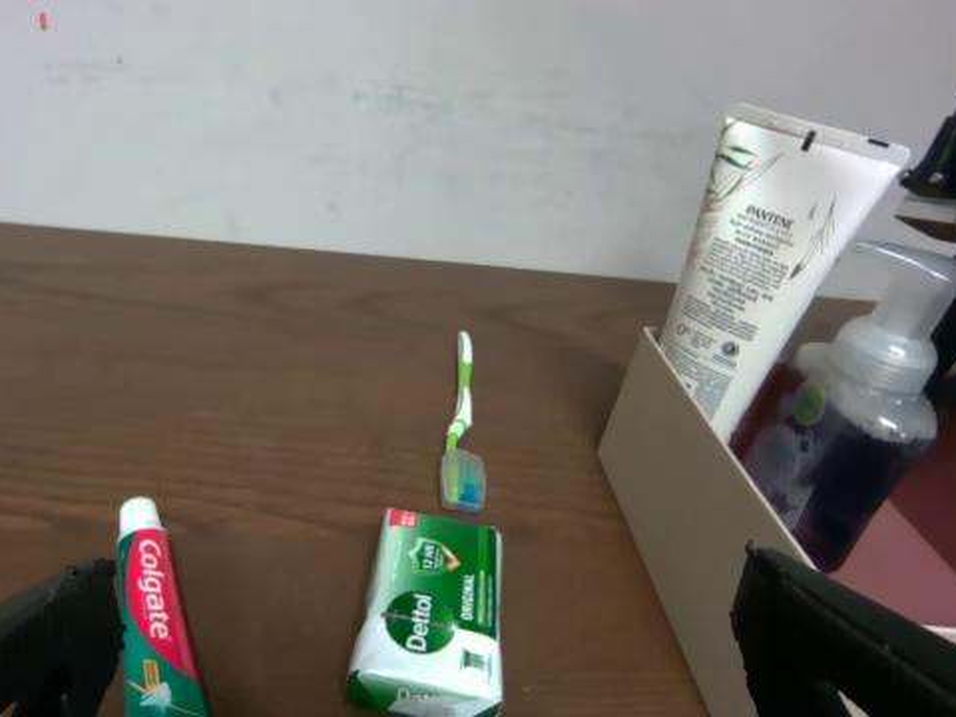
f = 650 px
If a card slides sideways across the lens and the toothpaste tube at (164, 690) is still visible after the spray bottle at (845, 437) is hidden, which side did the card come from, left or right? Right.
If the spray bottle at (845, 437) were nudged slightly to the right from the camera's view, would the spray bottle at (845, 437) and the toothpaste tube end up further apart or closer together? Further apart.
Which is safer from a crop that removes the top part of the photo, the spray bottle at (845, 437) or the toothpaste tube? The toothpaste tube.
